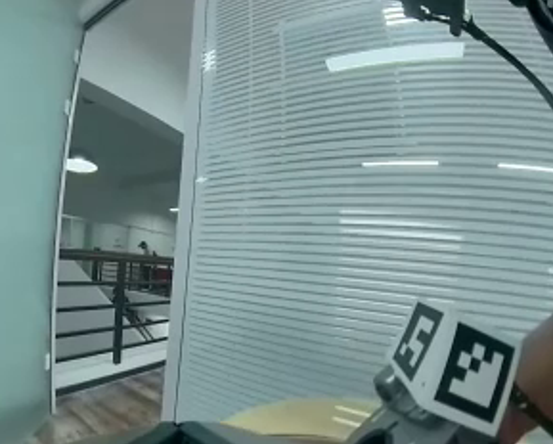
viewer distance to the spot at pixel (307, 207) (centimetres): 75.3
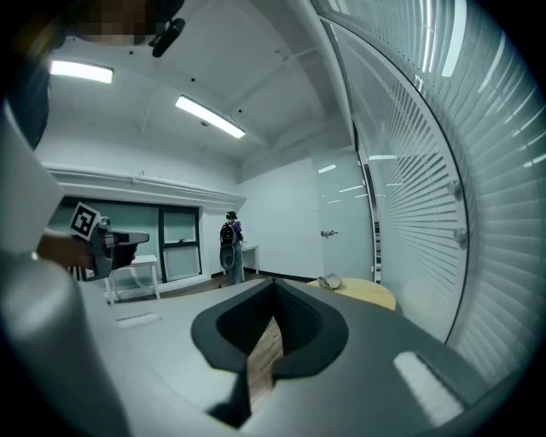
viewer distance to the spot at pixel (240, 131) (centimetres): 193.7
